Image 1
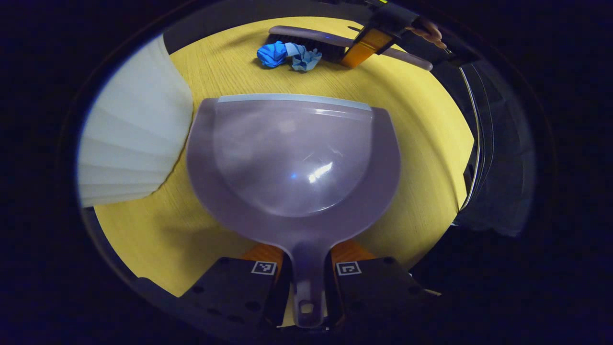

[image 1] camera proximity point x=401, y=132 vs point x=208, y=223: point x=208, y=223
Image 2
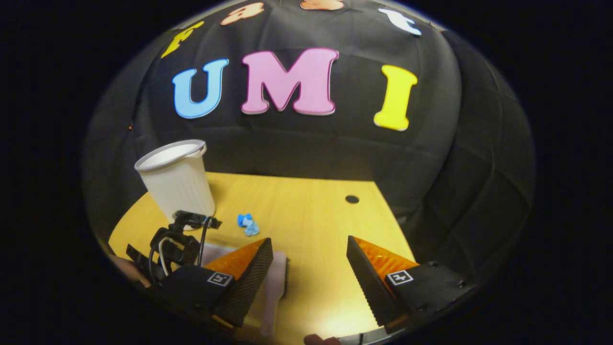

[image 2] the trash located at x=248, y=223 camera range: 39.6 centimetres
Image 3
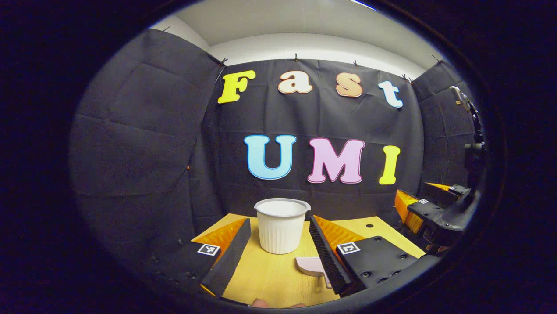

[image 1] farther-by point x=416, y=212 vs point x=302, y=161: 3.8 centimetres
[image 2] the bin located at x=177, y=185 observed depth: 28.4 centimetres
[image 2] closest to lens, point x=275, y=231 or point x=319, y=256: point x=319, y=256
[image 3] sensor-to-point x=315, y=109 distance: 81.6 centimetres
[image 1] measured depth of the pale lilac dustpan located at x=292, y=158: 15.1 centimetres
